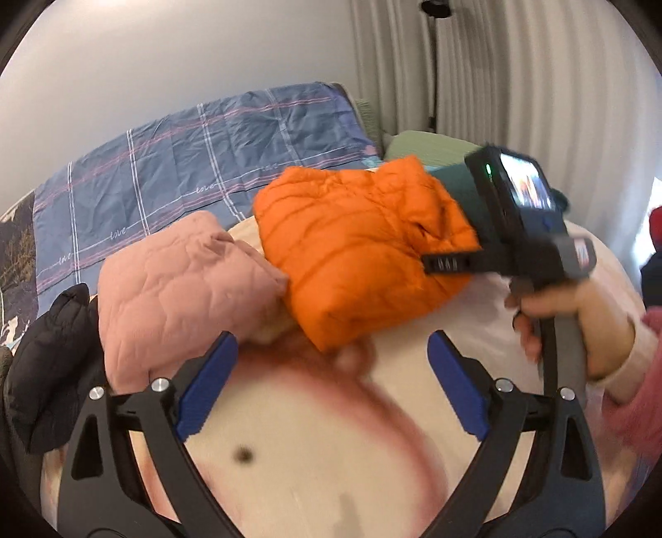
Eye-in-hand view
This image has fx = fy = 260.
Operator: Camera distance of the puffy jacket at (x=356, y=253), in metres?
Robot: 0.212
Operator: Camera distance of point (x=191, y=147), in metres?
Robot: 0.768
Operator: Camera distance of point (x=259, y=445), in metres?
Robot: 0.153
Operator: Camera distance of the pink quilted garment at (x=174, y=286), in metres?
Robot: 0.178
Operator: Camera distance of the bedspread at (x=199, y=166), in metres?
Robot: 0.778
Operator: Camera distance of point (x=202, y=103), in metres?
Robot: 0.786
